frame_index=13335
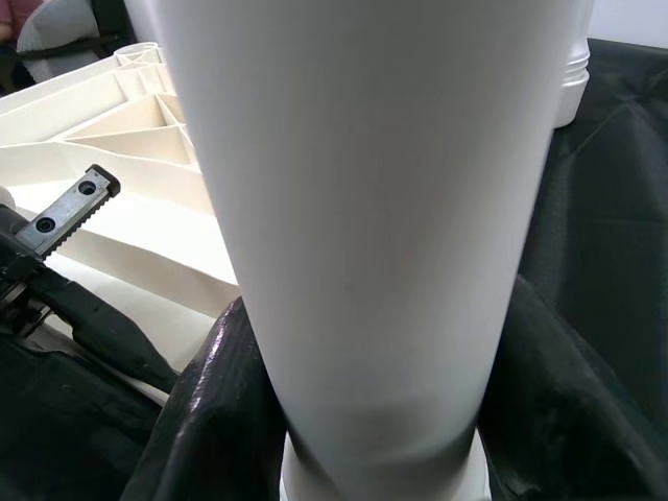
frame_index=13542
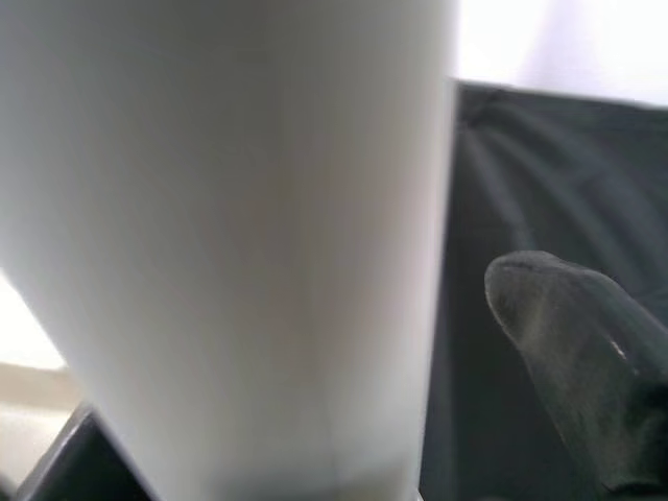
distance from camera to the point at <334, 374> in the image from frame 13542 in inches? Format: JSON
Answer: {"estimate_in": 2.7}
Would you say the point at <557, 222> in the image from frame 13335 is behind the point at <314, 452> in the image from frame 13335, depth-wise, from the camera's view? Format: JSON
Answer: {"estimate": true}
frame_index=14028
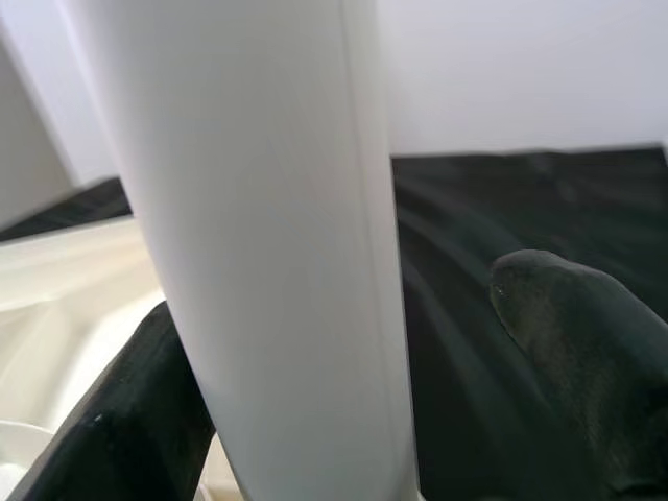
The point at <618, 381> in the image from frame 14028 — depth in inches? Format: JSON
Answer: {"estimate_in": 2.4}
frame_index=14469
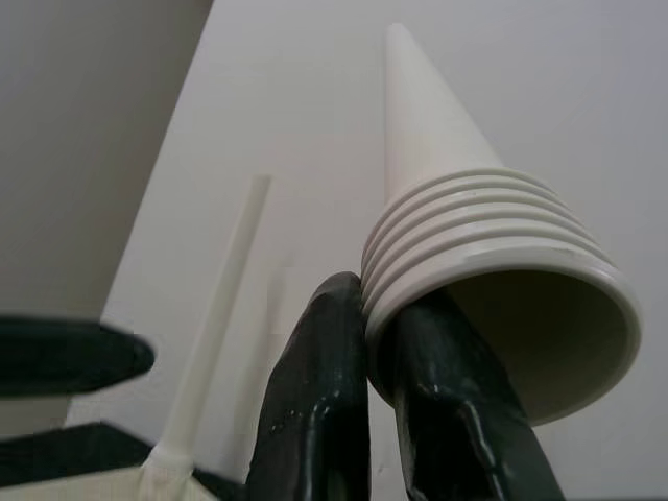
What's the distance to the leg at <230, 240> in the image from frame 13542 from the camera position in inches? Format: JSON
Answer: {"estimate_in": 2.3}
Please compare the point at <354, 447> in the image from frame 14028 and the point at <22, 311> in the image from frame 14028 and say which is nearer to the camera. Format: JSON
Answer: {"estimate": "point at <354, 447> in the image from frame 14028"}
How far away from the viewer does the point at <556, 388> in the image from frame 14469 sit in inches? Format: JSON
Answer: {"estimate_in": 3.2}
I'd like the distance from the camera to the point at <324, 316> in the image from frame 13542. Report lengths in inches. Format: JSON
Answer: {"estimate_in": 2.8}
